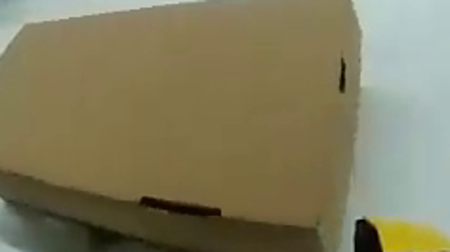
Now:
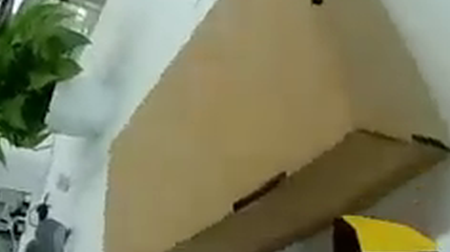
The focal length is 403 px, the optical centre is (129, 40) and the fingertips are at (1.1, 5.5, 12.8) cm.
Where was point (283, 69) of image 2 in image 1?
[274, 119]
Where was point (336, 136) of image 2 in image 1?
[296, 221]
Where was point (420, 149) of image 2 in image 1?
out of view
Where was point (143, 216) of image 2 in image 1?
[24, 125]
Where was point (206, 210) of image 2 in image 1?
[102, 179]
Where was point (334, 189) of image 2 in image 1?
[248, 247]
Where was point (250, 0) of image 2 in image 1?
[275, 29]
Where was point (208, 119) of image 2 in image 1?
[160, 94]
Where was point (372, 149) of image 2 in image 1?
[311, 248]
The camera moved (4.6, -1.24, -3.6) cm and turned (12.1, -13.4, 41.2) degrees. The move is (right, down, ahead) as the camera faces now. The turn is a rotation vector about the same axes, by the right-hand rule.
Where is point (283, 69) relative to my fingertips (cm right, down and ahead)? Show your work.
Same point in image 1: (274, 119)
Lens distortion: significant, but it mostly cancels in the depth
Without the rotation = (274, 119) rotated by (-12.1, 13.4, -41.2) degrees = (445, 46)
Shift in x = 445 - 283 = 162 px
Pixels from centre = 445 - 129 = 316 px
Depth = (focal length · move right - pixels from centre · move ahead) / shift = (403 · 4.6 - 316 · (-3.6)) / 162 = (1853.8 - (-1137.6)) / 162 = 2991.4 / 162 = 18.5 cm
Right of the camera ≈ 7.4 cm
Down from the camera ≈ 1.4 cm
Offset = (right, down, depth) - fingertips = (7.4, 1.4, 18.5) - (1.1, 5.5, 12.8) = (6.3, -4.1, 5.7) cm
Between the fingers? no
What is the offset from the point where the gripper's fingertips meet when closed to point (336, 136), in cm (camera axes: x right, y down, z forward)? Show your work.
Same point in image 1: (296, 221)
Lens distortion: too large to triangulate
Depth ≈ 13.4 cm
Right of the camera ≈ 7.8 cm
Down from the camera ≈ 3.6 cm
Offset = (right, down, depth) - fingertips = (7.8, 3.6, 13.4) - (1.1, 5.5, 12.8) = (6.7, -1.9, 0.6) cm
Between the fingers? no
